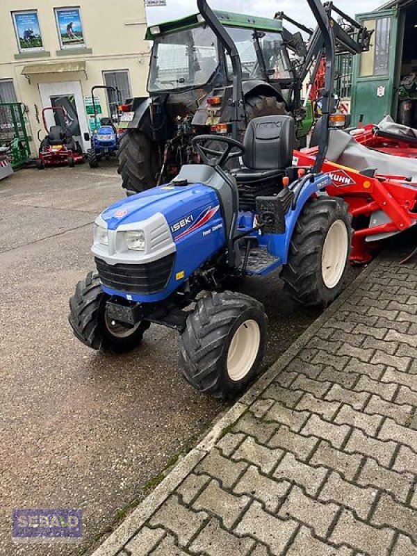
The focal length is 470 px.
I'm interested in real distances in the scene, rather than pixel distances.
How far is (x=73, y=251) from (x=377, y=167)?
10.6ft

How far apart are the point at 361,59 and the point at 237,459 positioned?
8.44m

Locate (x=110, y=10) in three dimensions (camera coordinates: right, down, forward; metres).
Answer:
(-2.74, -7.52, 13.22)

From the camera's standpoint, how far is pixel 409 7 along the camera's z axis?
822 cm

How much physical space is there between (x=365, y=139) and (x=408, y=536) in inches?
184

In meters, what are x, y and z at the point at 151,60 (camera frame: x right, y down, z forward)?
(-0.78, -2.96, 6.42)

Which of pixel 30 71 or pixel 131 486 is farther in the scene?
pixel 30 71

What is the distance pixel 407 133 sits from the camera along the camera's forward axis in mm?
5617

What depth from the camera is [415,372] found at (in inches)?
99.0

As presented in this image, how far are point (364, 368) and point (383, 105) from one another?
728 centimetres

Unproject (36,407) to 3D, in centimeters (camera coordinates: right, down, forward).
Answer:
(-93, 70, 255)

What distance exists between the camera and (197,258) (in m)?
2.54

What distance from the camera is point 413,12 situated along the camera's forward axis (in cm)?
923

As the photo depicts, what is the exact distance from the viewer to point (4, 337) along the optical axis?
3348 mm

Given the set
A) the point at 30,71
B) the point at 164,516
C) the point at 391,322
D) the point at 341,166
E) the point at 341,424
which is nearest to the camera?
the point at 164,516

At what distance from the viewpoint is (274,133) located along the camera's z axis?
3.12 m

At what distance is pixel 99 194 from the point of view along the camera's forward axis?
27.7 ft

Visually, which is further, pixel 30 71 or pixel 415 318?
pixel 30 71

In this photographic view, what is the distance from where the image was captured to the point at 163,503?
1842 millimetres

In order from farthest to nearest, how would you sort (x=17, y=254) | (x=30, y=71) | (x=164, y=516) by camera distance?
(x=30, y=71)
(x=17, y=254)
(x=164, y=516)

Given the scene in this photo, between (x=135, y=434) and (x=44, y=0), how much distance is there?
46.6 feet

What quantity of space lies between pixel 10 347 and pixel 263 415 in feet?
6.11

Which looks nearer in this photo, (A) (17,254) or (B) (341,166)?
(B) (341,166)
